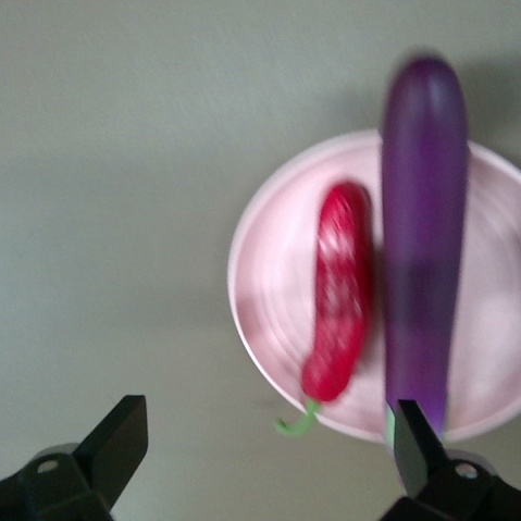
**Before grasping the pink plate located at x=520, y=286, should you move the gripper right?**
yes

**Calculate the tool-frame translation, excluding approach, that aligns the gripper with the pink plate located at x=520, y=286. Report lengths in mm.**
right: 137 millimetres, up: 43 millimetres

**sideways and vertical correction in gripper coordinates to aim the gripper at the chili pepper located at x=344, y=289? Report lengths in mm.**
right: 36 millimetres, up: 42 millimetres

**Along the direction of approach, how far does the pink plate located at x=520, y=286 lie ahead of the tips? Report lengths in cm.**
7.9 centimetres

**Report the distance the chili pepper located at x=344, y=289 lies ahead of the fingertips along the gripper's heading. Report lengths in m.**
0.076 metres

